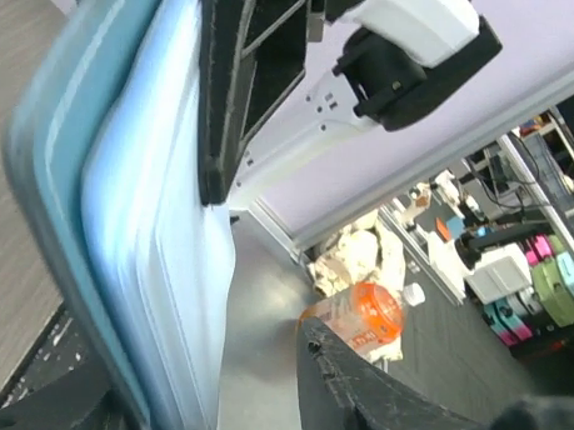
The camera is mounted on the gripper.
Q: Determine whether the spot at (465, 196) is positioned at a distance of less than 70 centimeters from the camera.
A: No.
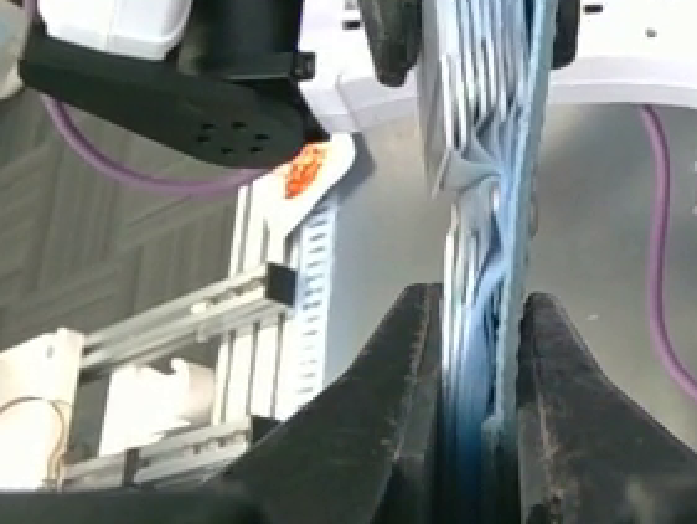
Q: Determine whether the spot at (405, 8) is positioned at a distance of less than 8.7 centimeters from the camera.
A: No.
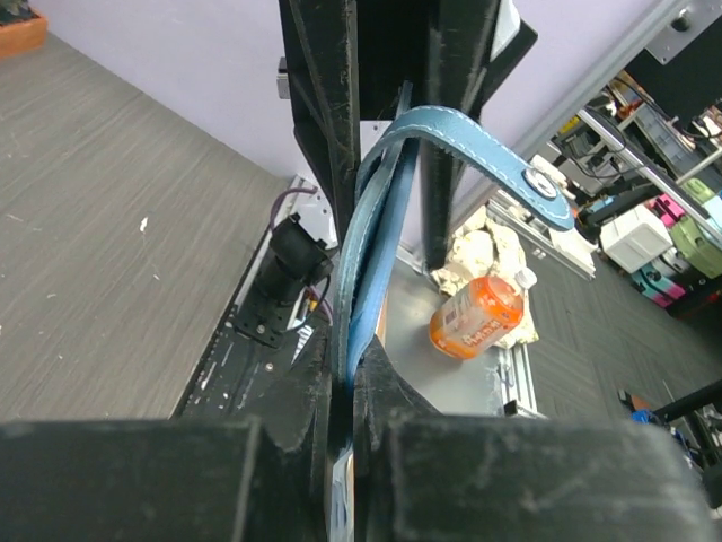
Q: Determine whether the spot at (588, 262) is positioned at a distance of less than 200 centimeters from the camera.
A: Yes.
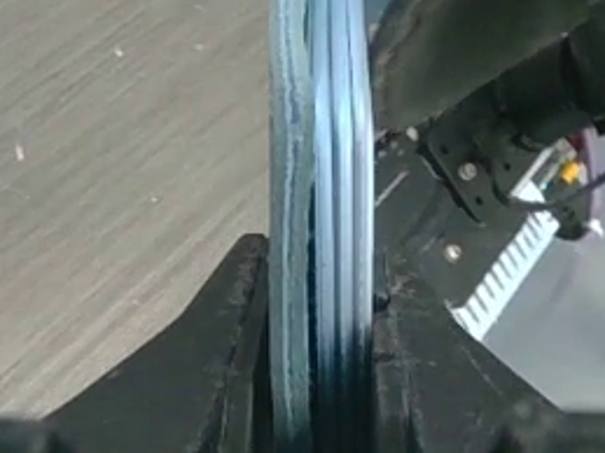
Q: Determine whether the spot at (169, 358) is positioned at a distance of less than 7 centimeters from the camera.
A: No.
